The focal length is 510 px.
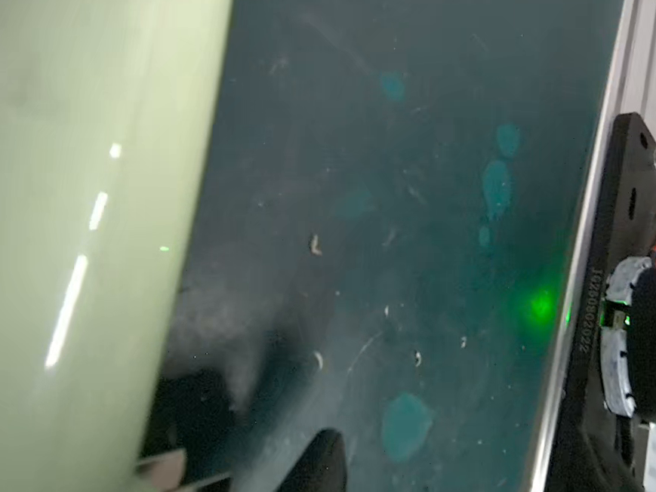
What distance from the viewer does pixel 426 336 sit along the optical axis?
0.15 meters

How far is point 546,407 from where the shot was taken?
185mm

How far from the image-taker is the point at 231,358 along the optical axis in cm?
11.5

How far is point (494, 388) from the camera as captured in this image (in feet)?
0.55

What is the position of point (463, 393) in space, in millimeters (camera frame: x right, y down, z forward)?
(43, 42, 157)

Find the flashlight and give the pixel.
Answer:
[1,209]

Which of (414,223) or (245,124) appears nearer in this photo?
(245,124)

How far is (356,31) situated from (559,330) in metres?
0.13

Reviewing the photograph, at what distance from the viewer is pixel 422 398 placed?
0.15 metres

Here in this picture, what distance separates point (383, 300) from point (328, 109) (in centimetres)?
4.9

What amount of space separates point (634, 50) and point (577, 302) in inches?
5.48

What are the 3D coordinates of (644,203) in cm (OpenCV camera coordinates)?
(15.5, -1.8, 22.1)

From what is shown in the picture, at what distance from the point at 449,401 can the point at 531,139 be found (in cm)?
9.2

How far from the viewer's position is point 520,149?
172 mm

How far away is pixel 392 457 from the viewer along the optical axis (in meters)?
0.14

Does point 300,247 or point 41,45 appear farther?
point 300,247

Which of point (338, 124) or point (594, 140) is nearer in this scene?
point (338, 124)

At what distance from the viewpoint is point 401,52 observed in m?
0.14
